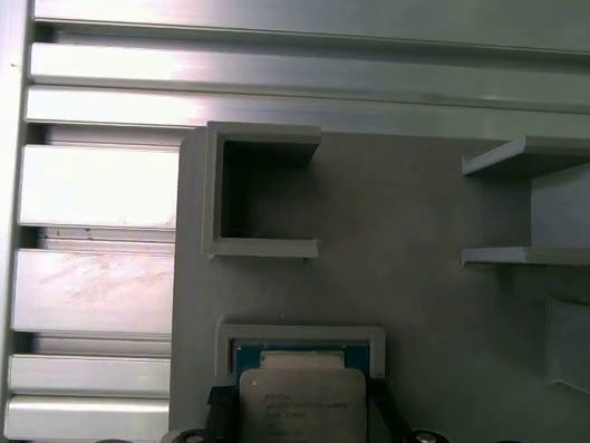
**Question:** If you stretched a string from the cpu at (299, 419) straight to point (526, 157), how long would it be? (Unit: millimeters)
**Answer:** 111 mm.

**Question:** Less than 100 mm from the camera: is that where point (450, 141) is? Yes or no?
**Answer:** No.

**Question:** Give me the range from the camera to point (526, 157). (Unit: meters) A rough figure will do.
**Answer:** 0.14 m.

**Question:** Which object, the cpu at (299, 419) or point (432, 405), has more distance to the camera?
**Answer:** Point (432, 405).

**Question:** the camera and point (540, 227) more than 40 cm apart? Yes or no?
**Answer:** No.

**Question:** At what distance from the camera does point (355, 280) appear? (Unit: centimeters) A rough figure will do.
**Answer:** 17 cm.

